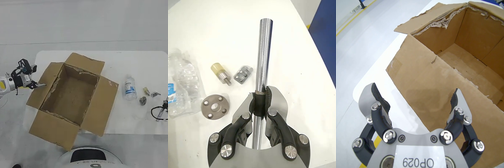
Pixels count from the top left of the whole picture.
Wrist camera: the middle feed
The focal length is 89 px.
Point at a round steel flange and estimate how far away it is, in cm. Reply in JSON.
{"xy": [215, 106], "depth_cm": 20.0}
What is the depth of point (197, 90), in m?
0.223
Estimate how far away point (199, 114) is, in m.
0.234
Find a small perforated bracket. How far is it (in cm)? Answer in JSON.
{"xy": [243, 75], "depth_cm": 20.4}
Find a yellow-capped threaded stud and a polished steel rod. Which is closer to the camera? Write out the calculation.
Yellow-capped threaded stud: at (220, 73), depth ~ 20.2 cm
Polished steel rod: at (265, 51), depth ~ 10.2 cm
Compare the depths: 10.2 < 20.2
Answer: polished steel rod
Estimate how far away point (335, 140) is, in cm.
17.1
